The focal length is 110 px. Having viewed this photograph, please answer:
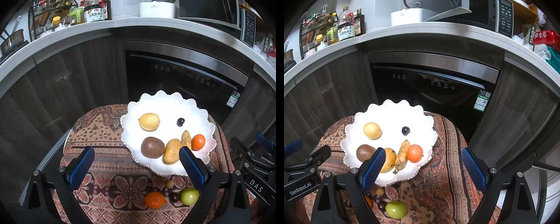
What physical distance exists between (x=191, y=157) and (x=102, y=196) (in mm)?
250

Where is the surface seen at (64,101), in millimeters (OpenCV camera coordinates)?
(-281, -59, 341)

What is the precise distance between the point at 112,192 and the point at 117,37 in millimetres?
628

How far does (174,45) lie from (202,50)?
0.113m

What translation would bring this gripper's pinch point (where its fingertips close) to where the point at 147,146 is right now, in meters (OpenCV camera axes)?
(0.028, 0.038, 0.121)

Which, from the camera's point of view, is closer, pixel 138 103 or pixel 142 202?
pixel 142 202

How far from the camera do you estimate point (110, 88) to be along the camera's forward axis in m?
0.569

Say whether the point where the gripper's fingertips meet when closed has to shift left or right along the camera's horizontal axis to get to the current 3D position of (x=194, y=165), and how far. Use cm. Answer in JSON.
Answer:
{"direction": "right", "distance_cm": 4.9}

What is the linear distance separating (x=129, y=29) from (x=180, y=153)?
517mm

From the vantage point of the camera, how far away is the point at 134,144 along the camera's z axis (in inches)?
10.86

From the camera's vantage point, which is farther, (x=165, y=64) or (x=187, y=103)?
(x=165, y=64)

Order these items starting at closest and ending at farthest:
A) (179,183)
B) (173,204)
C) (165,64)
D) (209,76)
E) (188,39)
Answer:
(173,204) → (179,183) → (188,39) → (209,76) → (165,64)

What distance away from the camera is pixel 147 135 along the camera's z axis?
0.324 metres

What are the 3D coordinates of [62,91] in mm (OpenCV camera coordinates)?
(-275, -94, 317)

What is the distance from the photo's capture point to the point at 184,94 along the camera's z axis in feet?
1.539

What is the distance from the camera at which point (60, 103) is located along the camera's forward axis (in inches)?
12.76

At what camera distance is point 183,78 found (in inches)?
16.41

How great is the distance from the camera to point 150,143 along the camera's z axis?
25.5 cm

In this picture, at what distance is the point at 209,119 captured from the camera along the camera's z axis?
0.363 metres

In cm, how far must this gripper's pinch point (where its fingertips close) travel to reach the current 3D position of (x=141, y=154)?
14.7

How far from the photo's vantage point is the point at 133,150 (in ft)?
0.815

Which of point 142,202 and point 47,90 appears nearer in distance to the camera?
point 142,202

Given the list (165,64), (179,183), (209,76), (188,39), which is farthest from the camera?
(165,64)

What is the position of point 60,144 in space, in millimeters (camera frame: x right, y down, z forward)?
(-340, 124, 373)

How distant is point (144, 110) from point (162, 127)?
0.276 feet

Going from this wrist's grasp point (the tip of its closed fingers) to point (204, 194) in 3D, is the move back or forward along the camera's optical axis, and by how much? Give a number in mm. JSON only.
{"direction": "back", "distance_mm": 88}

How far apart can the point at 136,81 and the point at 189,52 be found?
33.0cm
